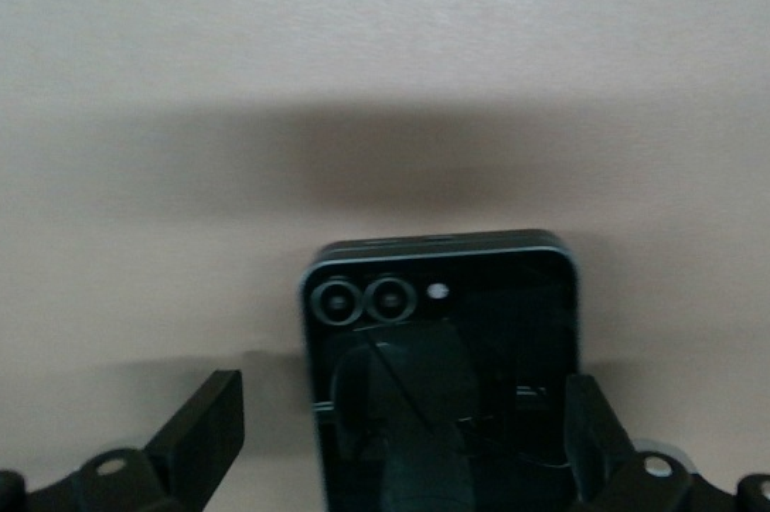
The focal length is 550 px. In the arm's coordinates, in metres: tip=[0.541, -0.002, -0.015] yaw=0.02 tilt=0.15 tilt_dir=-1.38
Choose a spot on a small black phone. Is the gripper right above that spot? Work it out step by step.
Small black phone: at (443, 364)
Spot straight below the gripper: (405, 385)
Offset right in the picture ≈ 0.011 m
Offset up in the picture ≈ 0.020 m
Picture right, in the arm's axes = (cos(yaw), sin(yaw)) = (cos(0.02), sin(0.02)) = (1.000, 0.020)
Picture up, in the arm's axes = (-sin(yaw), cos(yaw)) = (-0.020, 1.000)
Move = offset right · picture right + offset up · picture up = 0.011 · (1.000, 0.020) + 0.020 · (-0.020, 1.000) = (0.011, 0.020) m
Goal = tip + move = (0.541, -0.002) + (0.011, 0.020) = (0.552, 0.018) m
Length of the move = √(0.011² + 0.020²) = 0.023 m
Lined up (within 0.02 m)? 0.023 ≥ 0.02, so no
